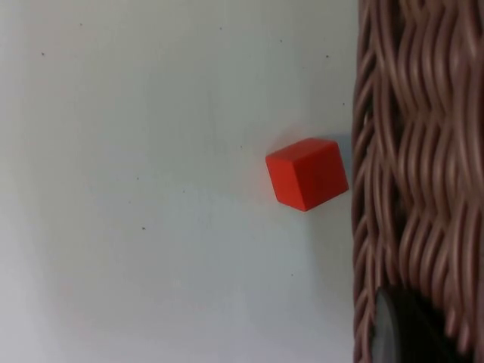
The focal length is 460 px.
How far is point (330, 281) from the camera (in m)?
0.288
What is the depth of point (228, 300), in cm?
25.9
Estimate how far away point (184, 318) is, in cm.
24.9
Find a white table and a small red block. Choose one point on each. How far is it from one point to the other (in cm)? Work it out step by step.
White table: pixel (151, 188), depth ≈ 23.2 cm
Small red block: pixel (306, 174), depth ≈ 23.5 cm
Offset in the image plane ≈ 7.8 cm
Depth offset = 23.5 − 23.2 = 0.3 cm
Distance = √(offset in the image plane² + depth offset²) = √(7.8² + 0.3²) = 7.8 cm
